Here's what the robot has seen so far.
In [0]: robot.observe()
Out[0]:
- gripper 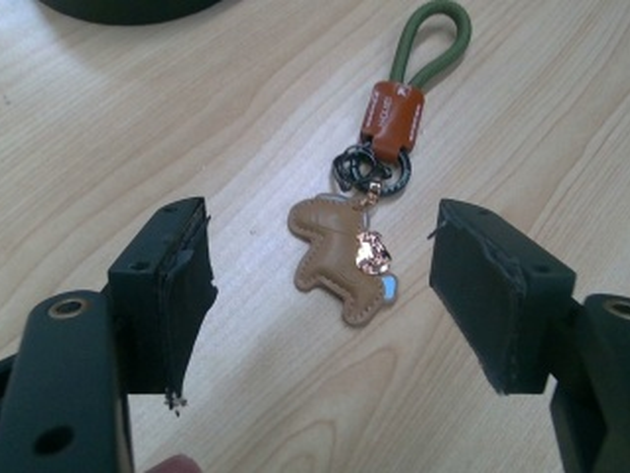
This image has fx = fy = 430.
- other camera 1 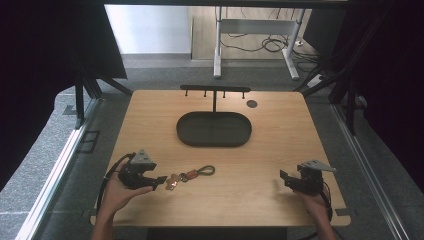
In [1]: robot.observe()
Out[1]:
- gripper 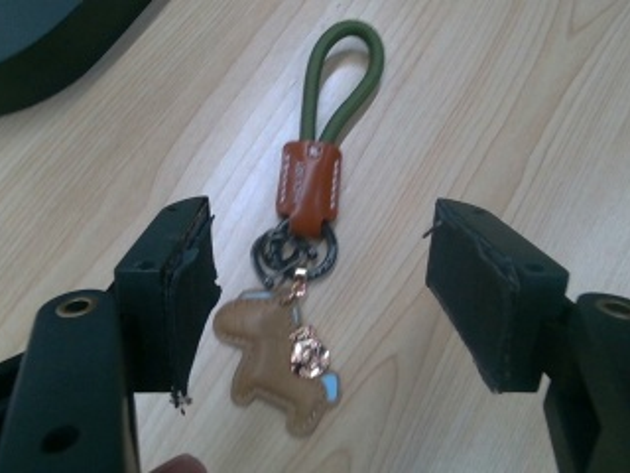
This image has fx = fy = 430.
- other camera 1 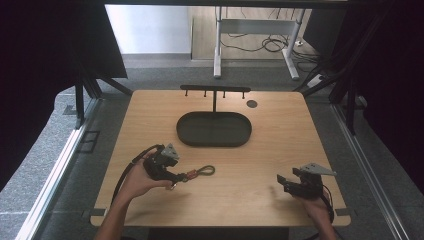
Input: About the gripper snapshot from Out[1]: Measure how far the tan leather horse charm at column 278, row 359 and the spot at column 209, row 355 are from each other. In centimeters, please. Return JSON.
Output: {"answer_cm": 2.8}
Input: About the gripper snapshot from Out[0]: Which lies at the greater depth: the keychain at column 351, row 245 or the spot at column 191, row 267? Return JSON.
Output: {"answer": "keychain at column 351, row 245"}
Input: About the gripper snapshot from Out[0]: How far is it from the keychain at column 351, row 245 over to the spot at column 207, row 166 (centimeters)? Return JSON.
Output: {"answer_cm": 7.5}
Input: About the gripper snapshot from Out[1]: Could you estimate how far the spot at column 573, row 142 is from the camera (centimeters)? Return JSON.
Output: {"answer_cm": 19.8}
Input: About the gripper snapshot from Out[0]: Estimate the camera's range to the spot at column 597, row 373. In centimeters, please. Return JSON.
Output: {"answer_cm": 6.5}
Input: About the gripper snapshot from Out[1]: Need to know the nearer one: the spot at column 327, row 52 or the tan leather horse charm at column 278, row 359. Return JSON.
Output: {"answer": "tan leather horse charm at column 278, row 359"}
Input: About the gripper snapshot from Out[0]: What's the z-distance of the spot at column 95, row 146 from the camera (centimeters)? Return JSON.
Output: {"answer_cm": 19.5}
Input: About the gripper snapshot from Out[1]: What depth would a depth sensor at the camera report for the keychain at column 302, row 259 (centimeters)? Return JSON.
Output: {"answer_cm": 17.5}
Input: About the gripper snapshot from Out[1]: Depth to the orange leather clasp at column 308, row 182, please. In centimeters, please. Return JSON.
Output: {"answer_cm": 17.5}
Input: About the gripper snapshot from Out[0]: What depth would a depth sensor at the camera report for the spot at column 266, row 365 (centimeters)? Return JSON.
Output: {"answer_cm": 16.5}
